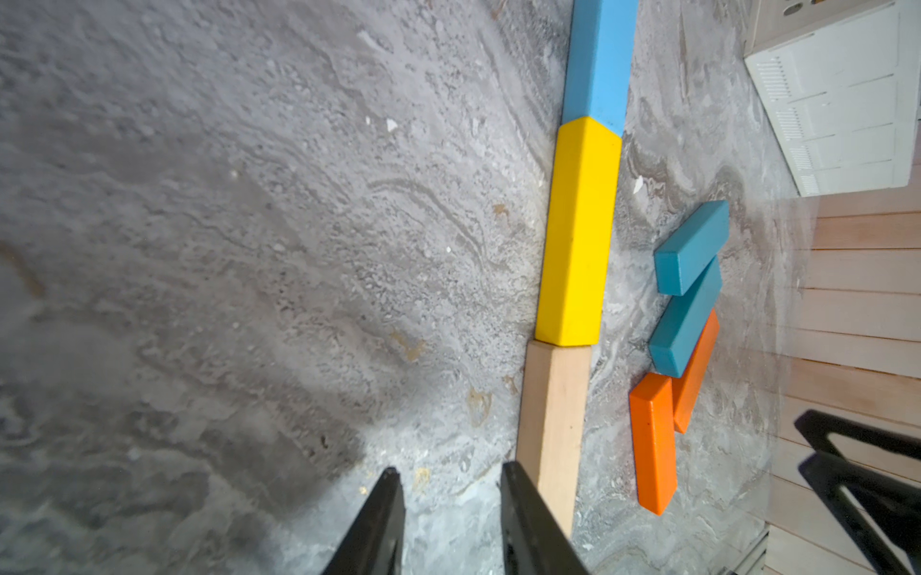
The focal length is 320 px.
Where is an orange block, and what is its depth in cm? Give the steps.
Position in the image: (650, 396)
Endpoints: (649, 373), (658, 514)
Size in pixels = √((658 - 649)² + (514 - 373)²) = 141 px
Real size ≈ 9.0 cm
Distance = focal length × real size / size in pixels = 320 × 9.0 / 141 = 20.4 cm
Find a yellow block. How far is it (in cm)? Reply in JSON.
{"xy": [586, 162], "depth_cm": 13.3}
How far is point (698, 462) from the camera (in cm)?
29.7
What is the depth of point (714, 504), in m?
0.340
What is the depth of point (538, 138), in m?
0.136
